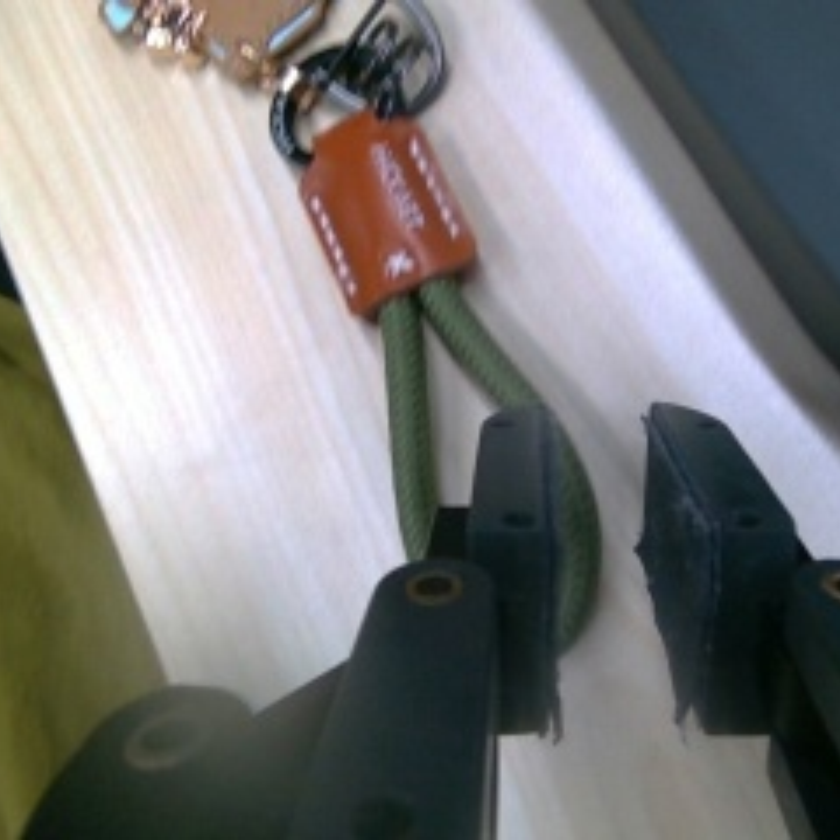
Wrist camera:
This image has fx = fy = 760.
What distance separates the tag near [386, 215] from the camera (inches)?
5.3 in
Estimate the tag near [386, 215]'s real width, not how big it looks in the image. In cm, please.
2.5 cm
